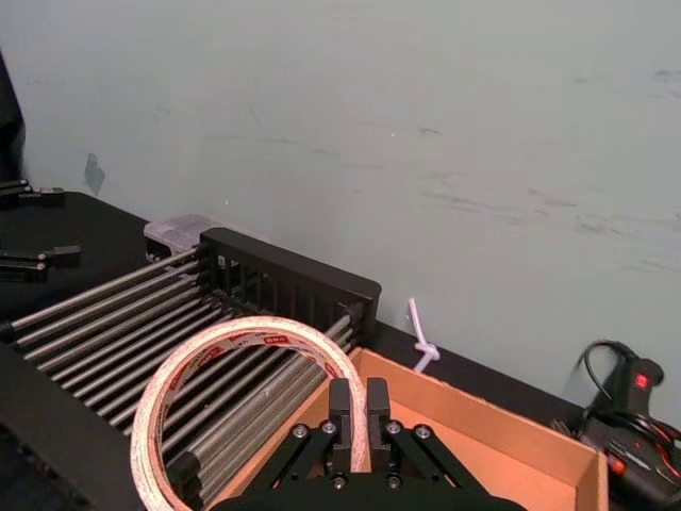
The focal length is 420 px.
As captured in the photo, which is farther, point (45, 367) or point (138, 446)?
point (45, 367)

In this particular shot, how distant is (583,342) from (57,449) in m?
0.402

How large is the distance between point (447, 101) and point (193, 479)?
35.0 cm

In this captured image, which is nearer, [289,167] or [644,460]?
[644,460]

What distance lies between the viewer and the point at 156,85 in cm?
59.2

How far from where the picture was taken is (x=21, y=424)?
21.7cm

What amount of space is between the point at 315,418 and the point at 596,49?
1.142ft

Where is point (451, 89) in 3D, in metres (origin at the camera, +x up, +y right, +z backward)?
(0.153, 0.097, -0.372)

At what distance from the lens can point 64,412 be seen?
226 mm

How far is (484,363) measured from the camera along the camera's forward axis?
0.442 metres

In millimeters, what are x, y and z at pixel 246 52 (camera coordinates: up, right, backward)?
(244, -113, -487)

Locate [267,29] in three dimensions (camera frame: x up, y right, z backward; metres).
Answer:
(0.257, -0.084, -0.461)

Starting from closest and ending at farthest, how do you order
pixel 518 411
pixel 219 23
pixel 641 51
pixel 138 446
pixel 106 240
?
pixel 138 446, pixel 641 51, pixel 518 411, pixel 219 23, pixel 106 240

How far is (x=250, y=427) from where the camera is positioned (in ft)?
0.850

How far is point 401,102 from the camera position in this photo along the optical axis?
0.402 m

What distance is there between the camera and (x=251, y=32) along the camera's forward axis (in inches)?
18.65

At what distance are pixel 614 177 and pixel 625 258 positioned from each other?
0.221 feet

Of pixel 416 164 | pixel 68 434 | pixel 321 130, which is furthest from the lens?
pixel 321 130

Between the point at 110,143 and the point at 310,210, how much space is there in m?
0.426

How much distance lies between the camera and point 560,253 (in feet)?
1.201

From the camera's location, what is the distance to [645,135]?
1.008 feet

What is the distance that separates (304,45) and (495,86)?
20.7 centimetres

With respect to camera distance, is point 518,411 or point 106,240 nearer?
point 518,411
